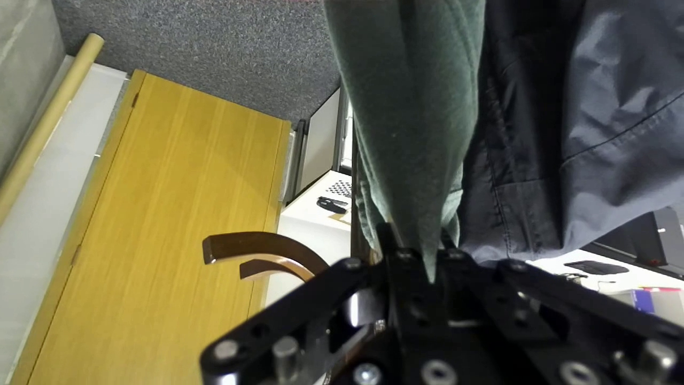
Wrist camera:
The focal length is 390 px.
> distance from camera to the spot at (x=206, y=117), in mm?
2308 millimeters
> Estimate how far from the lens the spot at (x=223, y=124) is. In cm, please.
233.1 centimeters
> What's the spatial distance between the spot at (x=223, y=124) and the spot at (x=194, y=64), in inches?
14.4 inches
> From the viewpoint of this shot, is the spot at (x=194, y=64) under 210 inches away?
yep
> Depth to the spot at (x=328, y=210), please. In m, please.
1.970 meters
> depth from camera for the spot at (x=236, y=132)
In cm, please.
234.5 centimeters
